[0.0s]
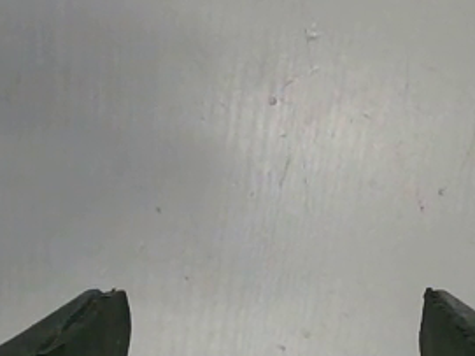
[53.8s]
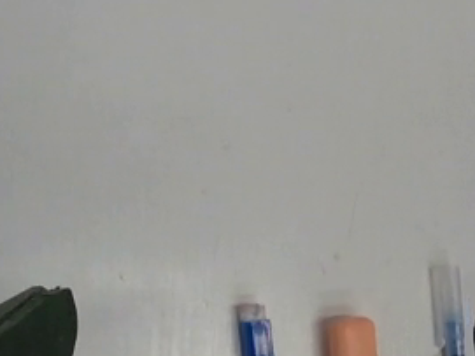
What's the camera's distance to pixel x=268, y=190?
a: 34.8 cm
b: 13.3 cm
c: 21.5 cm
a

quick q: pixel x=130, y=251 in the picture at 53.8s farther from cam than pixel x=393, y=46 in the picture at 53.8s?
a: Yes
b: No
b

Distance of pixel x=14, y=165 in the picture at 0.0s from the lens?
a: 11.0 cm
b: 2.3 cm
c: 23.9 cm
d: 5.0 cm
c

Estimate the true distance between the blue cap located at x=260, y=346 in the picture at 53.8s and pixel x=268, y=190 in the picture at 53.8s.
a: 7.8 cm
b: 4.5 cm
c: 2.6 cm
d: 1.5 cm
a

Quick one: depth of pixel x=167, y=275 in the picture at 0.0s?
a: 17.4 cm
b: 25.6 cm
b

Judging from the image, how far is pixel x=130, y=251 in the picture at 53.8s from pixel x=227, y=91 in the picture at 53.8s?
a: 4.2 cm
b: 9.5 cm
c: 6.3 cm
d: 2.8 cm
b

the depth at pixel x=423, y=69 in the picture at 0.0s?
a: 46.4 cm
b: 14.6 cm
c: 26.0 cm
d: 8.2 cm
c

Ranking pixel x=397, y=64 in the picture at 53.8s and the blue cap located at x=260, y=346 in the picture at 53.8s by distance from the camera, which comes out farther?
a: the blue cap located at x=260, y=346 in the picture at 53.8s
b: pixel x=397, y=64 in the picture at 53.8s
b

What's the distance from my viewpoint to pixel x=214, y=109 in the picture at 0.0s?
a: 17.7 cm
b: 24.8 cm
b

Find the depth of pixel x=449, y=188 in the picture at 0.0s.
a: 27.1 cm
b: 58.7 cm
a

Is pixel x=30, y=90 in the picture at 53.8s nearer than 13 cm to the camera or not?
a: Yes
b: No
b

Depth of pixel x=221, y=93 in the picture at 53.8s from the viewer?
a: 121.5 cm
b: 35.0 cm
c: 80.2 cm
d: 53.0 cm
b

